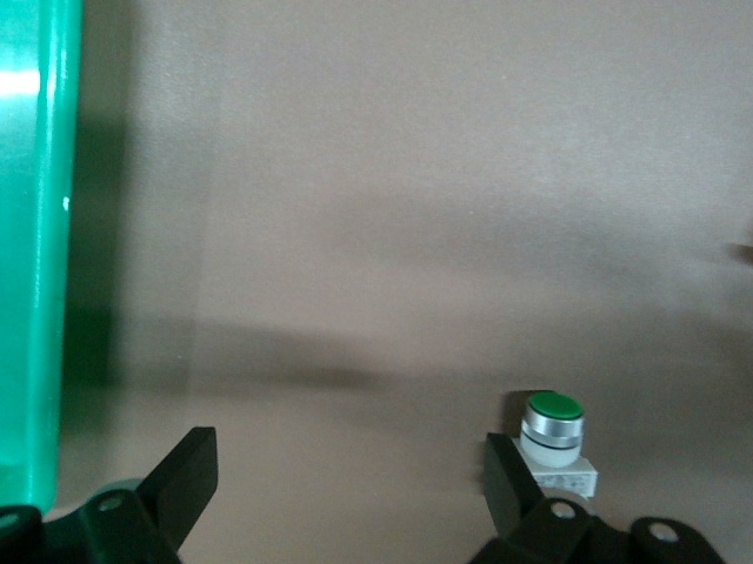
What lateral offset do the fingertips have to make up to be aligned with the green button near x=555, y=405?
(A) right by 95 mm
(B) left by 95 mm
(A)
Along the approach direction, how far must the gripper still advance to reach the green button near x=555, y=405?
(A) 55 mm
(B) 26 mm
(A)
